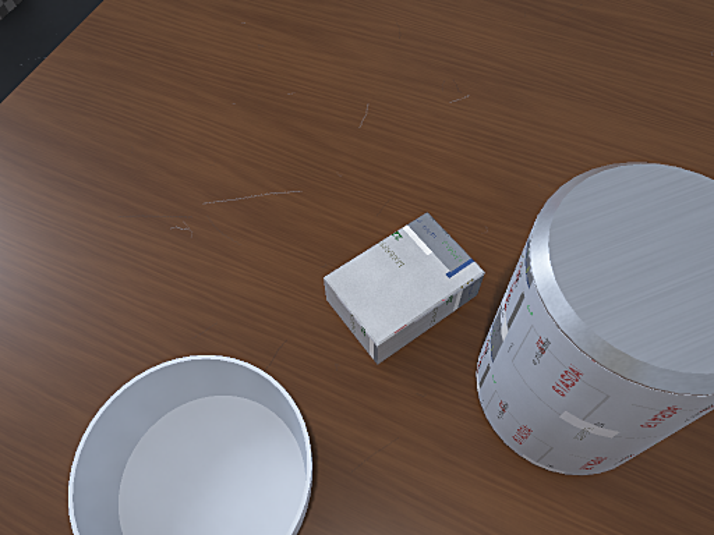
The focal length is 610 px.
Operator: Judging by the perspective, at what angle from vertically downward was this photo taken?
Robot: 30 degrees
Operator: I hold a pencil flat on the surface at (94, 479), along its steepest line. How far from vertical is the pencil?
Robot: 6 degrees
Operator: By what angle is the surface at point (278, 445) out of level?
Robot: 0 degrees
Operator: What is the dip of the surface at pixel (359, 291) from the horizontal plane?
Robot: 0 degrees
